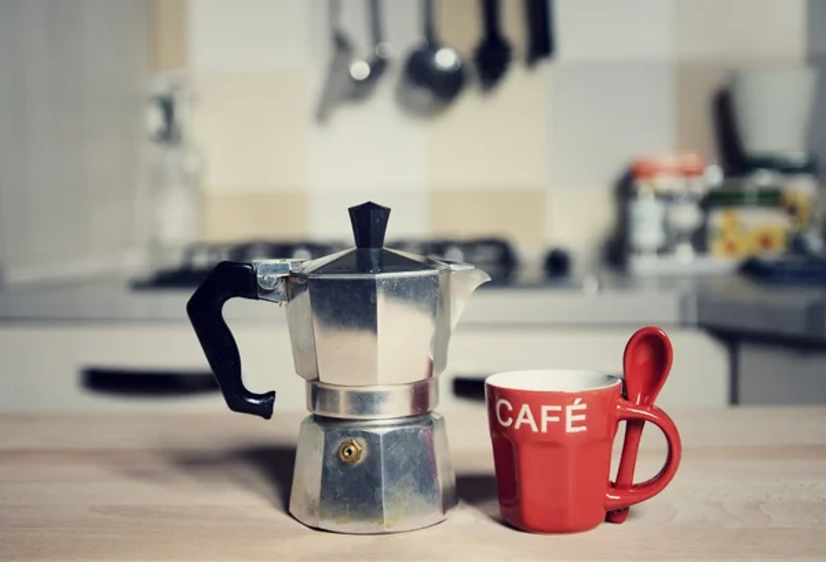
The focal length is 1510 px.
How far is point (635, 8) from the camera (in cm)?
193.0
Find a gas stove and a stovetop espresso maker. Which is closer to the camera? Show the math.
Gas stove: at (314, 250), depth: about 176.1 cm
Stovetop espresso maker: at (355, 373), depth: about 77.7 cm
Compare the depths: 77.7 < 176.1
Answer: stovetop espresso maker
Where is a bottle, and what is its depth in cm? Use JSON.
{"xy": [174, 182], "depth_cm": 197.2}
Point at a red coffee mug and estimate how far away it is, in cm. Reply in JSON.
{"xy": [565, 448], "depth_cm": 75.5}
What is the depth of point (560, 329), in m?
1.490
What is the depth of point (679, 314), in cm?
147.0
